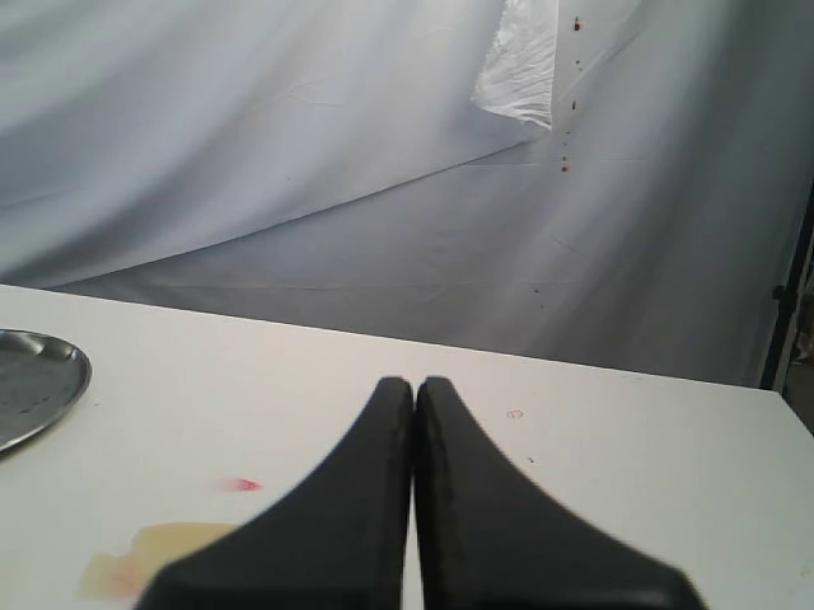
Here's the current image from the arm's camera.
offset from gripper axis to the spill at 134,557	5.9 inches to the left; 7.6 inches down.
the spill at 134,557 approach depth from the gripper tips	6.9 inches.
